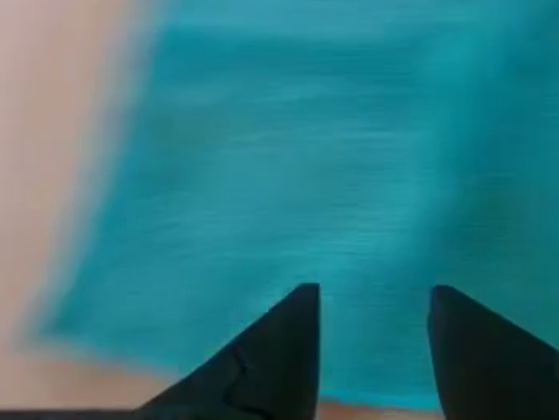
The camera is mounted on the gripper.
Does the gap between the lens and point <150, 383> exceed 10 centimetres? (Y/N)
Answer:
Y
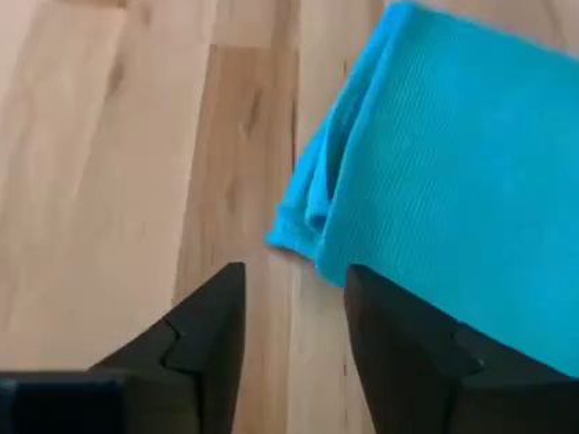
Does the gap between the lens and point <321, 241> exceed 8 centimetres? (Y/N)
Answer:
Y
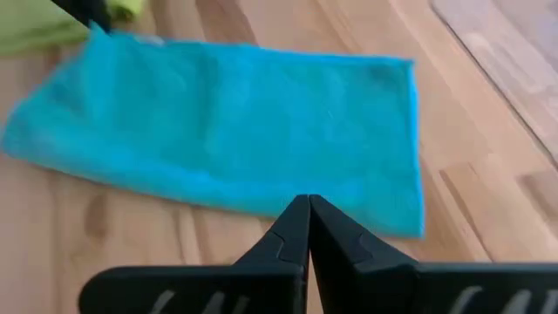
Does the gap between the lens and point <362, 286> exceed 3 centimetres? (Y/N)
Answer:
Y
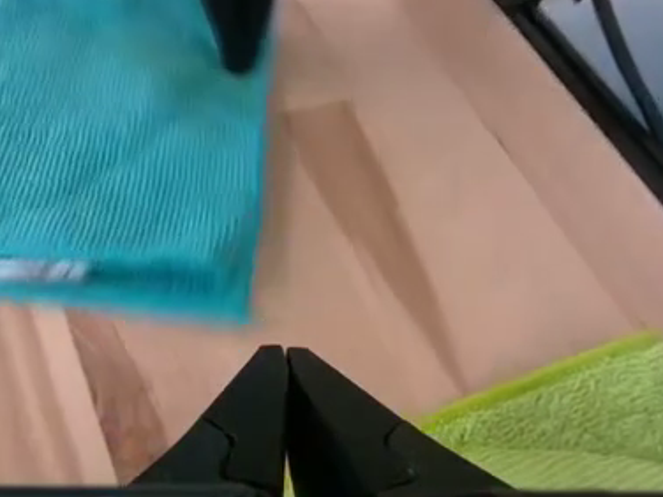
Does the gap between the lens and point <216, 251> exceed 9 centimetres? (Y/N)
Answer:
Y
